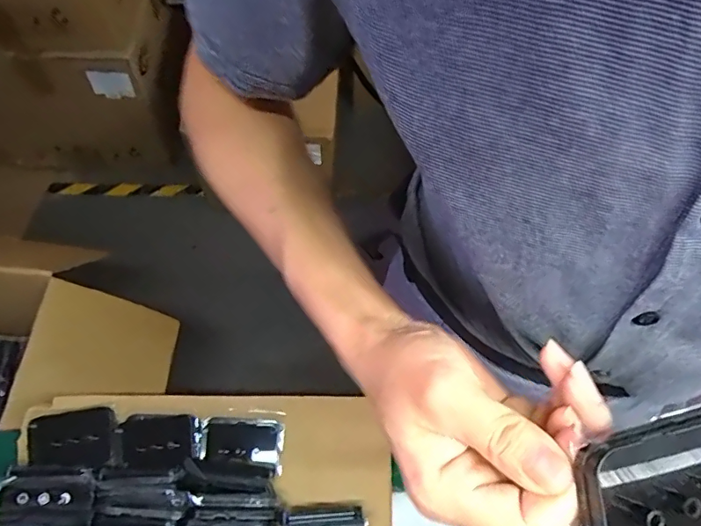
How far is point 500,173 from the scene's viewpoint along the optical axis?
0.209 meters

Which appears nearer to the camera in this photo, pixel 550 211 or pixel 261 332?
pixel 550 211

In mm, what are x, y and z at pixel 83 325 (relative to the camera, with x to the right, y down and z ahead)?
(-404, 98, 758)

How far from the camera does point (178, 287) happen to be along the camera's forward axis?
1.496m

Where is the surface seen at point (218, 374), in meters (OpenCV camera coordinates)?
(-0.403, 0.345, 1.507)

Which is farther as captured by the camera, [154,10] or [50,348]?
[154,10]

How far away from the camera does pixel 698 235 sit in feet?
0.645

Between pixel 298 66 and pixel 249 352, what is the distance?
4.648 feet

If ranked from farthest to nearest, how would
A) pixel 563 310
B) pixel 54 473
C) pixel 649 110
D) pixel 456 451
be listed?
pixel 54 473, pixel 563 310, pixel 456 451, pixel 649 110

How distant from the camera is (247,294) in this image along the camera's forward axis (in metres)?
1.649

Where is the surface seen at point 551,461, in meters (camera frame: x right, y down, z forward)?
(0.078, 0.077, 0.184)

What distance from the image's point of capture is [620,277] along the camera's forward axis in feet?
0.748

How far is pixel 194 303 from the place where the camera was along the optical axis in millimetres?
1523

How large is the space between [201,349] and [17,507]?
1.076m

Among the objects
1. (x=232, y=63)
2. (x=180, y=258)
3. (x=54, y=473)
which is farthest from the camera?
(x=180, y=258)

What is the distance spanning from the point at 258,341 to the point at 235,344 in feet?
0.264

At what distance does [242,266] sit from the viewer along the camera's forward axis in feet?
5.450

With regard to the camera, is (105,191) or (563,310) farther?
(105,191)

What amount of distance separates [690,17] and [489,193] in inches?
3.39

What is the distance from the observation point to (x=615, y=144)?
18.5 centimetres

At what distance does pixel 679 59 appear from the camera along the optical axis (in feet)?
0.541

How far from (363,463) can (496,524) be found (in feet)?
1.236

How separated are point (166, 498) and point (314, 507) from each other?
15.3 centimetres
